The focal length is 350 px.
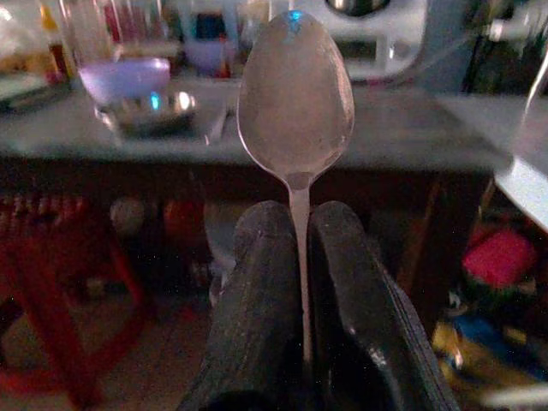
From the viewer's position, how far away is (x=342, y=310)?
6.1 cm

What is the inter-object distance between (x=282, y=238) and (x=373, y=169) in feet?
1.169

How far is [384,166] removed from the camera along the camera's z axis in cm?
40.7

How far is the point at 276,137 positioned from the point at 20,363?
1085mm

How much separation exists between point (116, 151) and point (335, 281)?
0.407 m

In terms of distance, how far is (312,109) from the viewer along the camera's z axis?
121mm

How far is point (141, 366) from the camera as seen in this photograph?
3.247ft

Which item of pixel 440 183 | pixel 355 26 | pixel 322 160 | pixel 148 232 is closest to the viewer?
pixel 322 160

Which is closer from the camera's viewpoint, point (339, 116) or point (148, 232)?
point (339, 116)

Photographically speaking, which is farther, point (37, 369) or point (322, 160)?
point (37, 369)

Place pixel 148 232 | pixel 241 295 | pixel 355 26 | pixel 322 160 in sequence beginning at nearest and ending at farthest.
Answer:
pixel 241 295 → pixel 322 160 → pixel 355 26 → pixel 148 232

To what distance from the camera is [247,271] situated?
68 millimetres

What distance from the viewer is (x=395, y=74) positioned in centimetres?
70.5

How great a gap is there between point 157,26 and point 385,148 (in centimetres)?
74.8

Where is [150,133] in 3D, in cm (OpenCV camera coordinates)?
(-15.7, -8.6, 43.4)

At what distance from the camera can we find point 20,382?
809 millimetres

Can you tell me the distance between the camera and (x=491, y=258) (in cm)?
86.1

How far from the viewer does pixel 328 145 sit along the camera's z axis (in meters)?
0.119

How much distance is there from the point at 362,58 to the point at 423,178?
0.447 m

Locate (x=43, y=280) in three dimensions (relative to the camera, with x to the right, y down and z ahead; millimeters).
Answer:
(-498, 170, 738)

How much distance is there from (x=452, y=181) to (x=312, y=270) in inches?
14.65

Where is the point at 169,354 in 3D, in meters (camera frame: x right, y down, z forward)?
(-0.310, 0.453, 1.016)

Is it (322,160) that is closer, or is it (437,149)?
(322,160)
